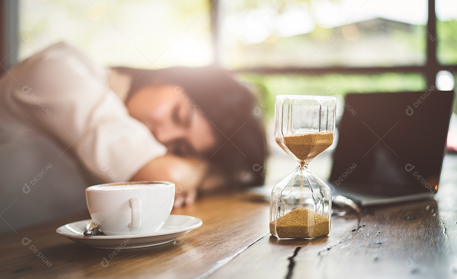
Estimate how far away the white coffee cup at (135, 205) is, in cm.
64.4
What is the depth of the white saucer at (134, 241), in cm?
63.6
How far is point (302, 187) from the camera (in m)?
0.727
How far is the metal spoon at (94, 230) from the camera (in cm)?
68.3
